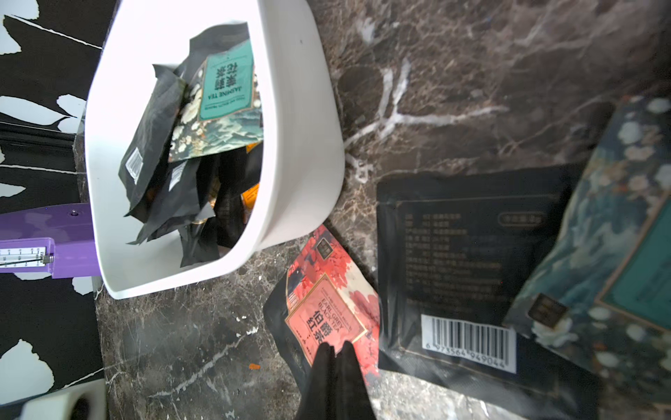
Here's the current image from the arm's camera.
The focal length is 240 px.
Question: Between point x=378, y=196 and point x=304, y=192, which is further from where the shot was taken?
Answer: Point x=378, y=196.

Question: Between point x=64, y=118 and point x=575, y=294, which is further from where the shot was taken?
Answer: Point x=64, y=118.

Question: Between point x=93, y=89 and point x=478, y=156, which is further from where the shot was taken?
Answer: Point x=93, y=89.

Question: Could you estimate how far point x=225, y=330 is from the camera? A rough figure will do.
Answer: 22 cm.

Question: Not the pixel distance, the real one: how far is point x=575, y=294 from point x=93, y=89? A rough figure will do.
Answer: 33 cm.

